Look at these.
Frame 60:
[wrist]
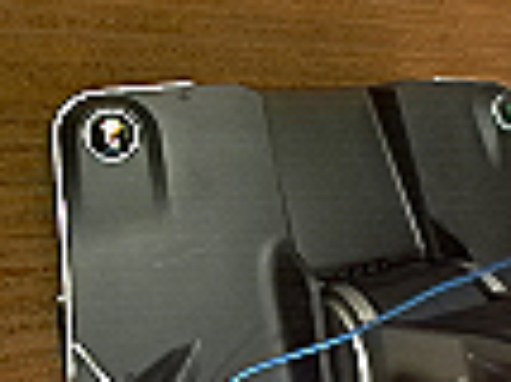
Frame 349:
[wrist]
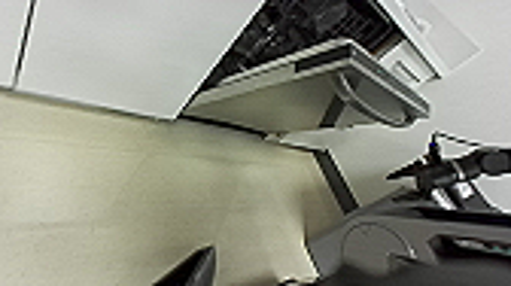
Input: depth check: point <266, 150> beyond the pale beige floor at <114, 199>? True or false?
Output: True.
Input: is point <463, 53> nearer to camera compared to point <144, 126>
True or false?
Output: False.
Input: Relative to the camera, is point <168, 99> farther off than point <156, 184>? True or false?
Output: False.
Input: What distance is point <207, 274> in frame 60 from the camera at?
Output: 44.4 centimeters.
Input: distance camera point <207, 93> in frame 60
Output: 49.5 centimeters.
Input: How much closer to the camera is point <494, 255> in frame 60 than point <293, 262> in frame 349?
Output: 63.1 centimeters.
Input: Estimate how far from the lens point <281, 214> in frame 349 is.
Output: 132.2 centimeters.
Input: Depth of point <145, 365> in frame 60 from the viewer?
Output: 41.4 centimeters.
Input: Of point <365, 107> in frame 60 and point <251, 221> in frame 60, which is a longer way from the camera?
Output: Point <365, 107> in frame 60.
